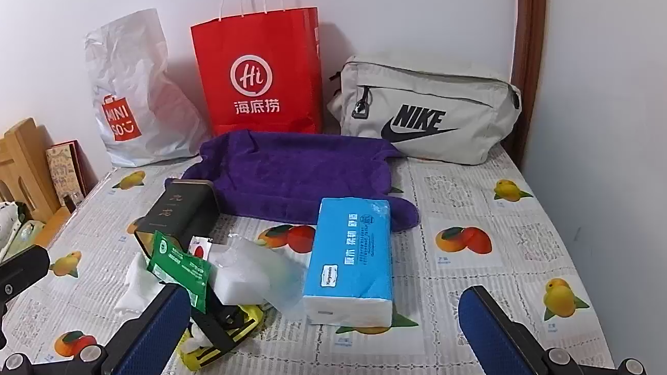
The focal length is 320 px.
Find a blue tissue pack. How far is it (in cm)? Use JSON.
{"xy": [348, 287], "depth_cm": 29.7}
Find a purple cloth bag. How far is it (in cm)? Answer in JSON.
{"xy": [273, 176], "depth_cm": 55.2}
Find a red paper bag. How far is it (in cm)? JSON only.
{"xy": [260, 63], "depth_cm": 54.8}
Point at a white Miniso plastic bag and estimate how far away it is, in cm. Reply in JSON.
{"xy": [148, 120], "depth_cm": 53.9}
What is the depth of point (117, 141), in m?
0.570
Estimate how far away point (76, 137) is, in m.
0.771
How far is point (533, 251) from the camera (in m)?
0.379
